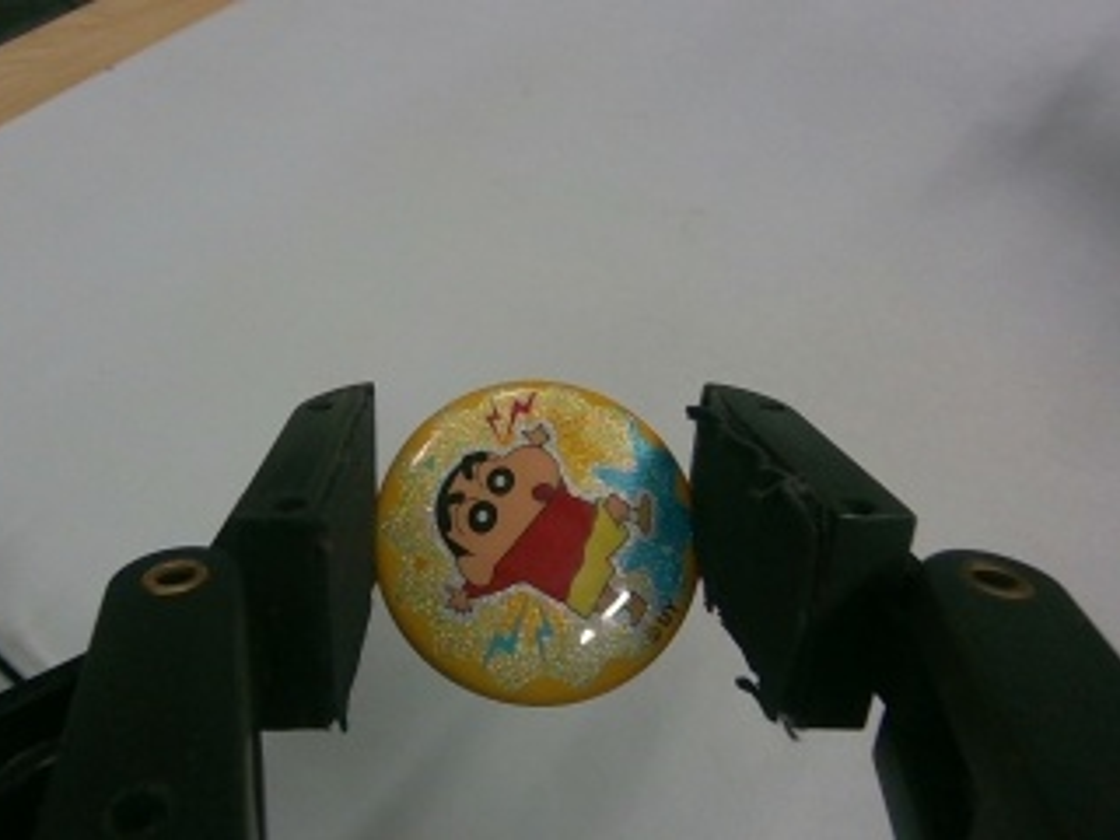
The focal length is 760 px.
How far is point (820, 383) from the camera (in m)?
0.226
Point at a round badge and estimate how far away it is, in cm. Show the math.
Pixel: (533, 519)
Opposite edges: (537, 383), (537, 705)
Span in the image = 705 − 383 = 322 px
Actual span ≈ 3.8 cm
Depth = focal length × actual span / span in the image = 760 × 3.8 / 322 = 9.0 cm
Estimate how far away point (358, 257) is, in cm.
26.0
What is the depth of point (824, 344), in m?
0.234
